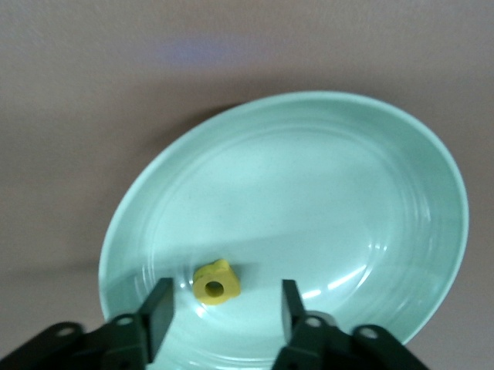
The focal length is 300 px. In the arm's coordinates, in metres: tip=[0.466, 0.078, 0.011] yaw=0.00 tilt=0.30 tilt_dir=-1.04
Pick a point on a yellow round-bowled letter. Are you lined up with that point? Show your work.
Yellow round-bowled letter: pixel (216, 282)
Where the gripper would land: (228, 287)
Gap right in the picture ≈ -0.006 m
Gap up in the picture ≈ 0.000 m
Picture right, in the arm's axes = (cos(yaw), sin(yaw)) = (cos(0.00), sin(0.00)) = (1.000, 0.000)
Picture up, in the arm's axes = (-sin(yaw), cos(yaw)) = (0.000, 1.000)
Move = gap right × picture right + gap up × picture up = -0.006 × (1.000, 0.000) + 0.000 × (0.000, 1.000) = (-0.006, 0.000) m
Target = tip + move = (0.466, 0.078) + (-0.006, 0.000) = (0.460, 0.078) m
Length of the move = √((-0.006)² + 0.000²) = 0.006 m
Lined up (within 0.02 m)? 0.006 < 0.02, so yes
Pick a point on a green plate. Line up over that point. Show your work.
Green plate: pixel (347, 193)
Where the gripper would land: (228, 287)
Gap right in the picture ≈ 0.068 m
Gap up in the picture ≈ 0.051 m
Picture right, in the arm's axes = (cos(yaw), sin(yaw)) = (cos(0.00), sin(0.00)) = (1.000, 0.000)
Picture up, in the arm's axes = (-sin(yaw), cos(yaw)) = (0.000, 1.000)
Move = gap right × picture right + gap up × picture up = 0.068 × (1.000, 0.000) + 0.051 × (0.000, 1.000) = (0.068, 0.051) m
Target = tip + move = (0.466, 0.078) + (0.068, 0.051) = (0.534, 0.129) m
Length of the move = √(0.068² + 0.051²) = 0.085 m
Lined up to begin with (within 0.02 m)? 0.085 ≥ 0.02, so no
